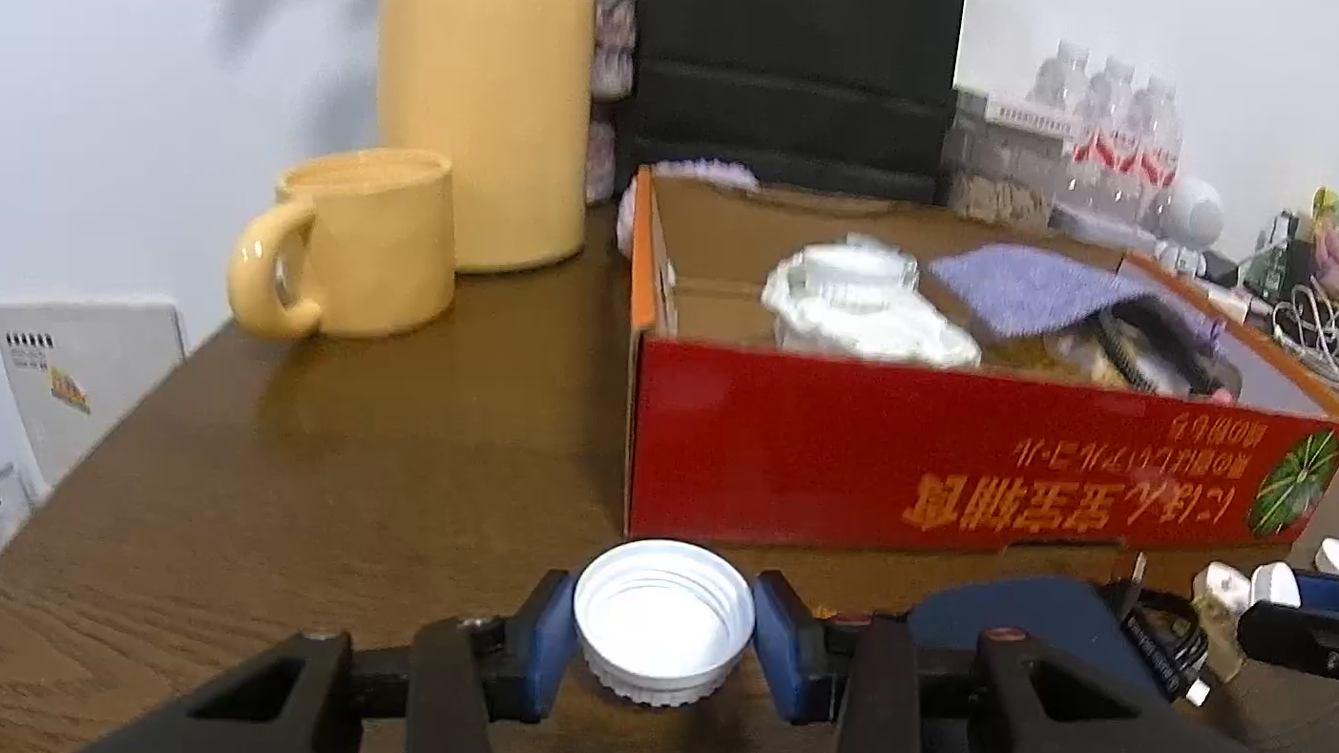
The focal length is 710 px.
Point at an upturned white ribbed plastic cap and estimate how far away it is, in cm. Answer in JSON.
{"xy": [663, 617], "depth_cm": 14.8}
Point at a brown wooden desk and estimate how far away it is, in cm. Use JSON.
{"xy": [329, 495], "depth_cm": 22.6}
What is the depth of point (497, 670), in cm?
10.1
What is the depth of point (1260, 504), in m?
0.222
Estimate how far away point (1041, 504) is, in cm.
21.4
